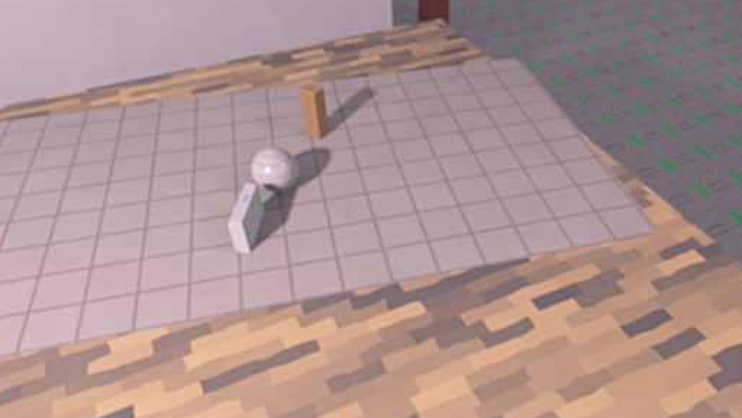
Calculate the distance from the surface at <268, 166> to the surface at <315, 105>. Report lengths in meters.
0.103
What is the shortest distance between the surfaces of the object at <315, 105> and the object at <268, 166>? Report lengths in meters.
0.067
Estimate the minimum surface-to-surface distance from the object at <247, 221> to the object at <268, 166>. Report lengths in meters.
0.017
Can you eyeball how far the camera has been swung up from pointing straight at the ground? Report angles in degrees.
50
